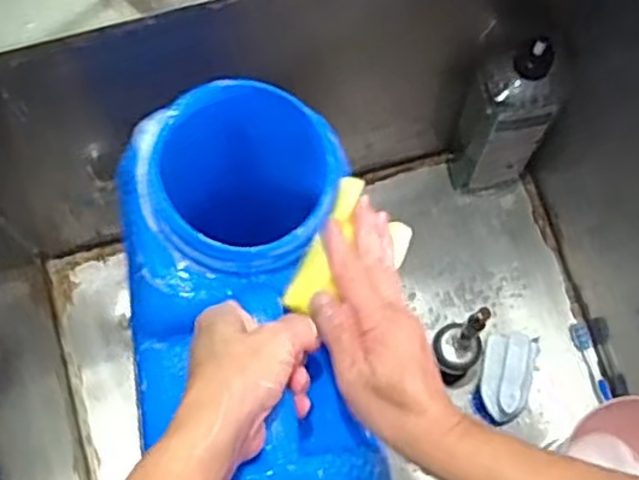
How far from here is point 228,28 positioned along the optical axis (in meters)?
0.981

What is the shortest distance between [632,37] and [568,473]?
0.474 meters

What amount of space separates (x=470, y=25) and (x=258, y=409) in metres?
0.541

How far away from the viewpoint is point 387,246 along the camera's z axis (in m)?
0.504

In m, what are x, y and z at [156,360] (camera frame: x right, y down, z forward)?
(-0.111, 0.084, 0.508)

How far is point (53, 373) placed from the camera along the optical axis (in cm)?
85.7

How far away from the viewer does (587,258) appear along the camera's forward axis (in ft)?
2.948

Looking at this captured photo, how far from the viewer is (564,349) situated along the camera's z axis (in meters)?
0.878

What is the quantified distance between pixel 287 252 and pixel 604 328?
1.789 ft

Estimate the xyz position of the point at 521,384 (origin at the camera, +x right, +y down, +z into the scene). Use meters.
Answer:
(0.221, 0.161, 0.809)

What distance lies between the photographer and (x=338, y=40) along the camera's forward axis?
3.247 ft

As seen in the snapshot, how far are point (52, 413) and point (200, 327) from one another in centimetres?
49.9

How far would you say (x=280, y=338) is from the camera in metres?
0.418

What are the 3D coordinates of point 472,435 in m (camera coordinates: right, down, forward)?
(0.089, 0.116, 0.428)

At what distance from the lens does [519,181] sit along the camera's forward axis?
951 mm

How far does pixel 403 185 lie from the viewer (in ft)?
3.139

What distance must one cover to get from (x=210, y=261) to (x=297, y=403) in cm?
10.8

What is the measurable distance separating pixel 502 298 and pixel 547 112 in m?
0.231
